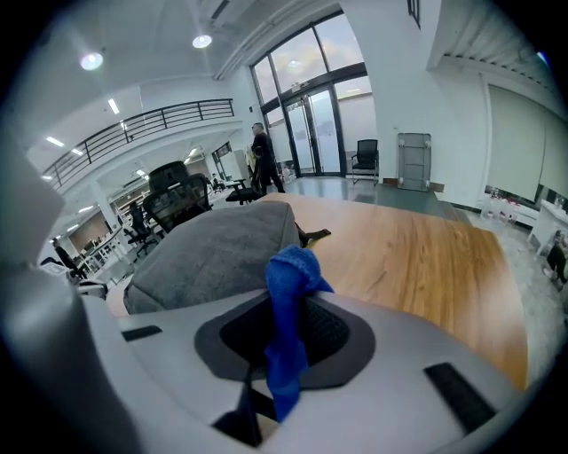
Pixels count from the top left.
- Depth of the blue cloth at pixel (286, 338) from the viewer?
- 0.3ft
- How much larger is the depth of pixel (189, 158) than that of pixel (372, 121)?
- 7.5ft
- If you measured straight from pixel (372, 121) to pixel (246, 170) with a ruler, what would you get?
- 15.5ft
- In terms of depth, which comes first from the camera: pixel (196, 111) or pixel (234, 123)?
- pixel (196, 111)
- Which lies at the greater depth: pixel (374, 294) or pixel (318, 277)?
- pixel (374, 294)
